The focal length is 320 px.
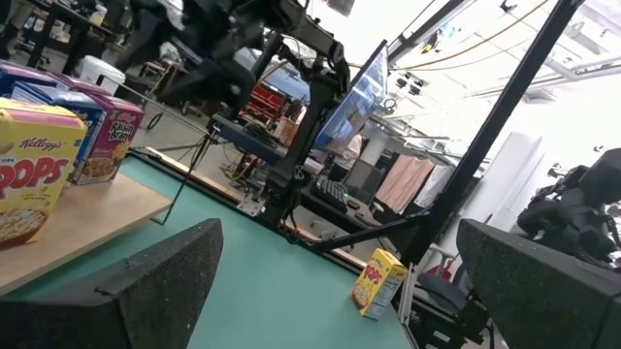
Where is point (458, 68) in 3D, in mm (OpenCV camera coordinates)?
(2053, -1549, 4413)

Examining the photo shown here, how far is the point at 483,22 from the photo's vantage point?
366.1 centimetres

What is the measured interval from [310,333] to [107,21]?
168.45 inches

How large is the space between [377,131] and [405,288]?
4380 millimetres

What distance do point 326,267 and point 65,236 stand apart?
0.535m

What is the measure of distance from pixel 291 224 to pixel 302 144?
22.1 cm

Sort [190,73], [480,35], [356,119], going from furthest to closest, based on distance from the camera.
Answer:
[480,35] > [356,119] > [190,73]

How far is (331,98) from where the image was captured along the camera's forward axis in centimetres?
70.8

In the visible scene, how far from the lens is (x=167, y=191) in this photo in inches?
26.26

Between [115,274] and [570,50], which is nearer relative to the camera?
[115,274]

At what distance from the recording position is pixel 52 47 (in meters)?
3.320

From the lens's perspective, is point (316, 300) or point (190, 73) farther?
point (316, 300)

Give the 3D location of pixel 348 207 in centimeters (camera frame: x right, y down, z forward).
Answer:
(15.6, 13.2, 137.8)

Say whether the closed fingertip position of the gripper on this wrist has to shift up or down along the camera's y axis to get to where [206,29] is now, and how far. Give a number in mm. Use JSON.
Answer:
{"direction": "up", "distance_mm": 208}

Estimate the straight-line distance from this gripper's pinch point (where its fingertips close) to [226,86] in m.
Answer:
0.349

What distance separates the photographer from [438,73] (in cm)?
458.2

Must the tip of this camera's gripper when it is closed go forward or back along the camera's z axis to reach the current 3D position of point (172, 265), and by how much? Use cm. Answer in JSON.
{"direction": "back", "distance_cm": 3.4}

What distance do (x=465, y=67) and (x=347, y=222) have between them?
13.586 ft

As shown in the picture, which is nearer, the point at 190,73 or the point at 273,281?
the point at 190,73

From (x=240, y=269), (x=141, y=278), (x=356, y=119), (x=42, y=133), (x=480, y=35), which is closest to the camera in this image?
(x=141, y=278)

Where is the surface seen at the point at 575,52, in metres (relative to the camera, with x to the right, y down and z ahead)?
(2.782, -1.326, 3.293)

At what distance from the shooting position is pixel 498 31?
372.8 centimetres

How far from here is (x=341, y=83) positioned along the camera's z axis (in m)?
0.691

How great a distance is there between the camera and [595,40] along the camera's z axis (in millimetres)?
3101

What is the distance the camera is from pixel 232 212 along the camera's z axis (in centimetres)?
74.9

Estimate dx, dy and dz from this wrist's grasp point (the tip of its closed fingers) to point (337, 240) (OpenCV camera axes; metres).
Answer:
(0.052, 0.145, 0.711)

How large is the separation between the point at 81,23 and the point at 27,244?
3968mm
